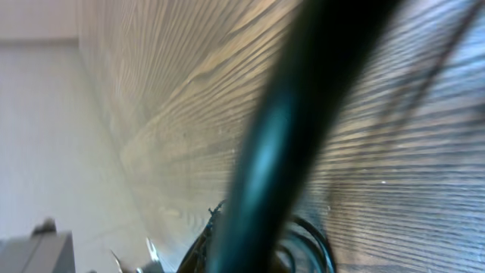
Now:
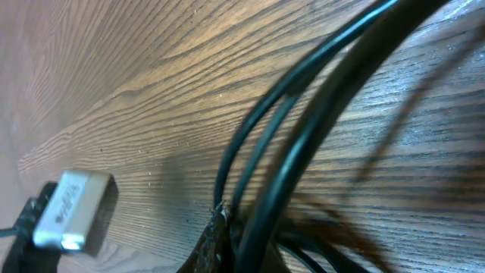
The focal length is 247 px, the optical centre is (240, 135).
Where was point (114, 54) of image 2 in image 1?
[183, 41]
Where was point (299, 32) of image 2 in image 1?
out of view
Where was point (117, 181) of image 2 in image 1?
[202, 162]
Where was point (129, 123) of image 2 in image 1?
[206, 105]
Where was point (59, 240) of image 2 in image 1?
moved
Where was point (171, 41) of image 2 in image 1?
[237, 11]
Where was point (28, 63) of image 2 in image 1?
[112, 68]
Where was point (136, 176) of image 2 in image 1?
[220, 155]
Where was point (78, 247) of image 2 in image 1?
moved
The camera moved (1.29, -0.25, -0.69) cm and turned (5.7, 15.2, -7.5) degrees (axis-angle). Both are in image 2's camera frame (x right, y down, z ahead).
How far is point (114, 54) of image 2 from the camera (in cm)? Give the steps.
In image 1: (183, 41)
Lens distortion: small
Corrected for the turn = (183, 41) rotated by (-5.7, -15.2, 7.5) degrees = (124, 49)
Disparity in x = 124 - 114 = 10 px
Pixels from centre = 124 - 240 = -116 px
Depth = (focal length * move right - pixels from centre * move ahead) / disparity = (247 * 1.29 - (-116) * (-0.69)) / 10 = (318.63 - 80.04) / 10 = 238.59 / 10 = 23.9 cm
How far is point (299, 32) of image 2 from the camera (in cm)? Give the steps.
In image 1: out of view, so can't triangulate
Depth ≈ 11.3 cm
